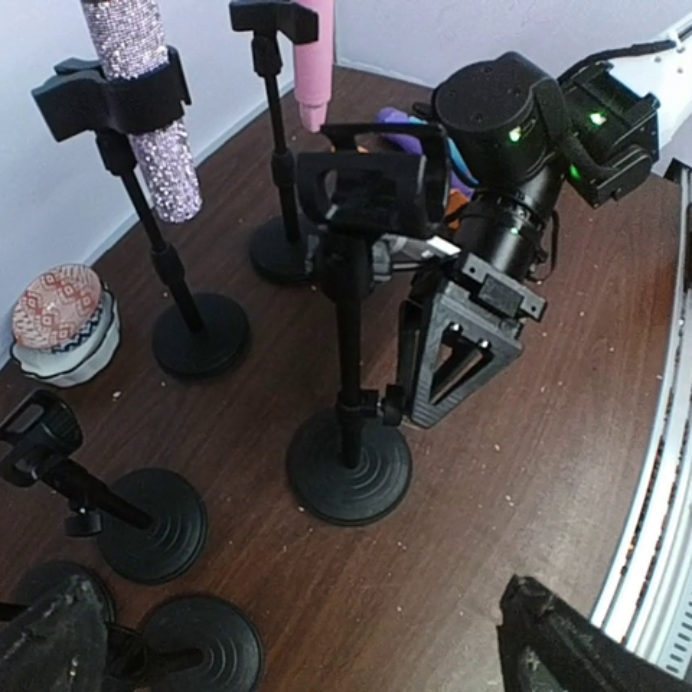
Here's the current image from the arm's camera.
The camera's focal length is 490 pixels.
Question: Would a block dropped immediately to the image-right of the glitter microphone @ (126, 28) crowd the space between the glitter microphone @ (126, 28) and the pink microphone @ (315, 58)?
A) no
B) yes
Answer: B

Question: A robot reported the glitter microphone @ (126, 28) as the less distant object compared with the pink microphone @ (315, 58). Was that report accurate?
A) no
B) yes
Answer: B

Question: A person stands across from the camera looking straight at it. To that person, is the pink microphone @ (315, 58) on the right or left side of the glitter microphone @ (126, 28)?
A) right
B) left
Answer: B

Question: Pulled directly away from the camera, would the pink microphone @ (315, 58) lead the way ahead of the glitter microphone @ (126, 28)?
A) no
B) yes
Answer: B

